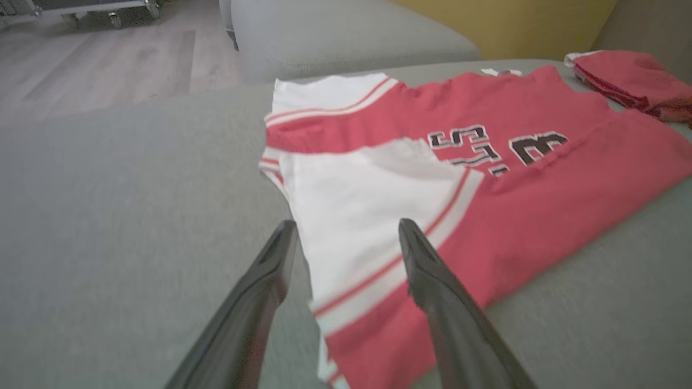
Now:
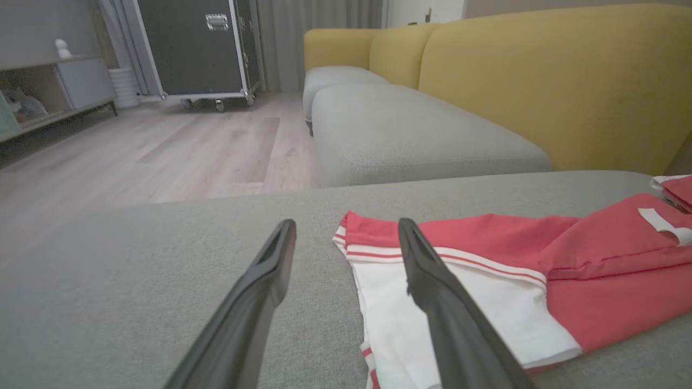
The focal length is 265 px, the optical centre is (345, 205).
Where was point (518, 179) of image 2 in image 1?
[447, 63]
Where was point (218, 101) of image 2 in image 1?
[112, 14]
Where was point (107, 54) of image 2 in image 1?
out of view
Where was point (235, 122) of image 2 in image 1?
[139, 39]
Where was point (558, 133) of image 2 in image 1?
[489, 25]
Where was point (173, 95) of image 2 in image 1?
[50, 9]
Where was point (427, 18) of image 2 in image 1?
out of view
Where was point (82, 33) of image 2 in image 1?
out of view
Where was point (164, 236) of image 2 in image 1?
[60, 142]
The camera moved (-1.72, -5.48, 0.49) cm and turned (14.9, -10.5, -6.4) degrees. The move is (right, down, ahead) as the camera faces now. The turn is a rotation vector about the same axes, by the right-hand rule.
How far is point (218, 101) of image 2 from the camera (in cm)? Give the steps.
Same point in image 1: (112, 14)
Lens distortion: too large to triangulate
Estimated depth ≈ 229.6 cm
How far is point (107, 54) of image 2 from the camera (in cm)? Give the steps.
Same point in image 1: out of view, so can't triangulate
Estimated depth ≈ 232.0 cm
